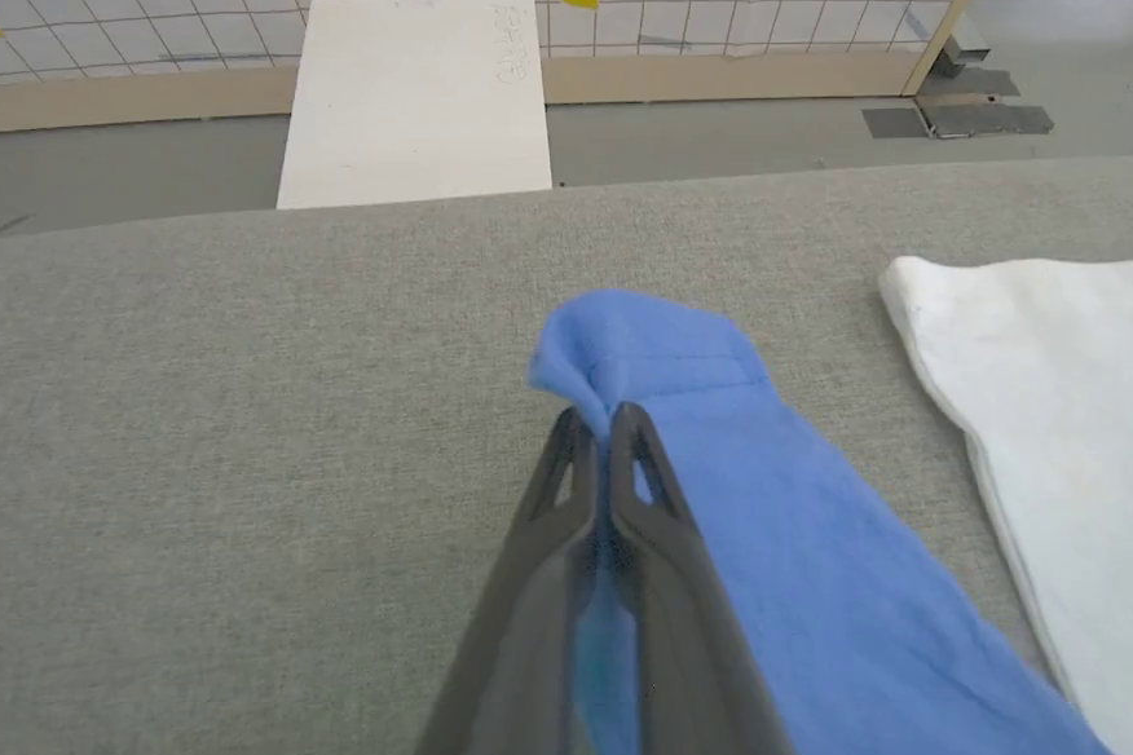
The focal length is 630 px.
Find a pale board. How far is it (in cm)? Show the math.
Position in the image: (415, 98)
Edges: (292, 104), (544, 90)
Apparent span = √((544 − 292)² + (104 − 90)²) = 252 px
Actual span ≈ 22.6 cm
Depth = focal length × actual span / apparent span = 630 × 22.6 / 252 = 56.5 cm
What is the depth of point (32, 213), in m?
0.68
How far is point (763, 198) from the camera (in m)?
0.24
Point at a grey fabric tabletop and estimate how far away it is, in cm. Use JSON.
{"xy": [82, 478], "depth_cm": 17.7}
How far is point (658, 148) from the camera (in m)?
0.75
